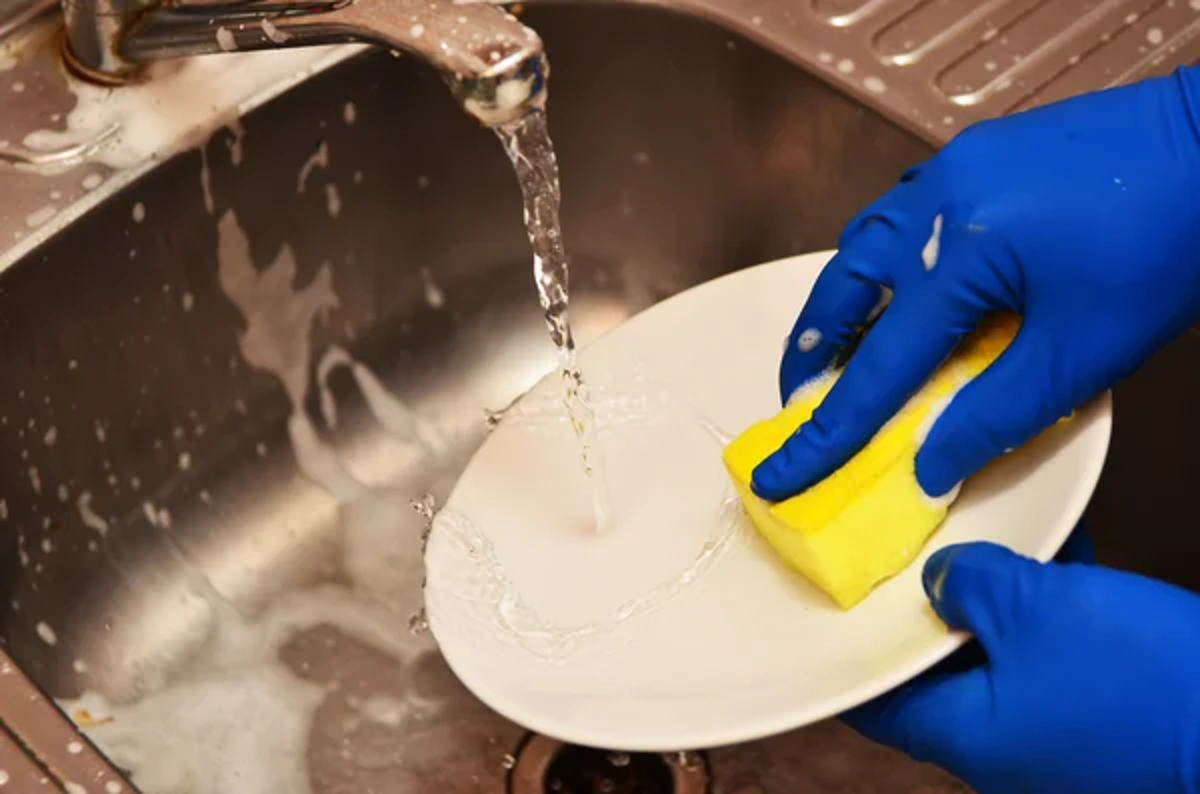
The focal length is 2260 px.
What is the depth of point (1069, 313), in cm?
70.0
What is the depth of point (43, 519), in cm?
81.1
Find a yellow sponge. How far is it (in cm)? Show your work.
Position in the image: (865, 487)
Edges: (787, 561), (1017, 317)
Size in pixels = sqrt((1017 - 787)^2 + (561 - 317)^2) = 335 px
Physical size: about 10.4 cm
Depth = focal length * physical size / size in pixels = 2260 * 10.4 / 335 = 70.2 cm
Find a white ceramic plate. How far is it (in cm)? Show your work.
Position in the image: (685, 547)
Edges: (427, 595), (1099, 469)
Size in pixels = sqrt((1099 - 427)^2 + (595 - 469)^2) = 684 px
Physical size: about 22.3 cm
Depth = focal length * physical size / size in pixels = 2260 * 22.3 / 684 = 73.7 cm
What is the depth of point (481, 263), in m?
0.923
